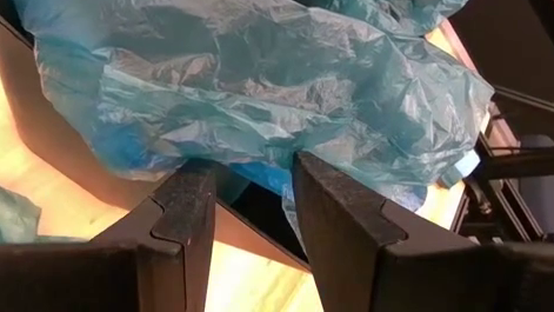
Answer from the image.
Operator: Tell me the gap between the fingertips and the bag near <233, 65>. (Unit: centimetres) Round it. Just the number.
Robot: 3
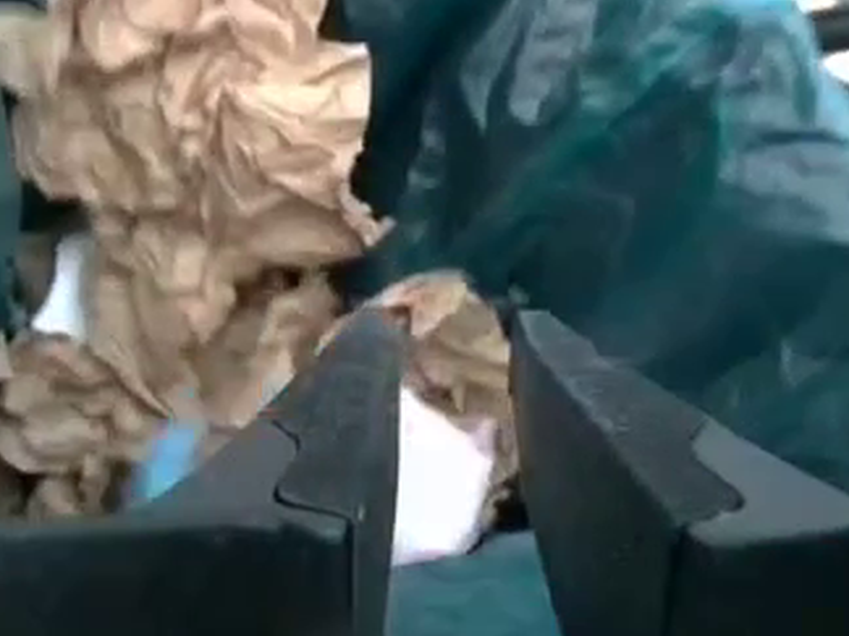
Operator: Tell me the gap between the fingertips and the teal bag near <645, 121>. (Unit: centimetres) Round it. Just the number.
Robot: 10
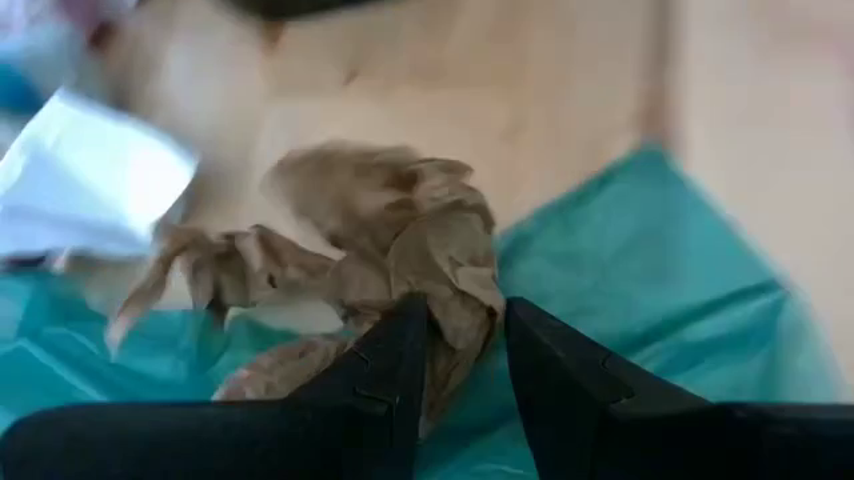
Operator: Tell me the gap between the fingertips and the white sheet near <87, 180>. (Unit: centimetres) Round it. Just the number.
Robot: 13
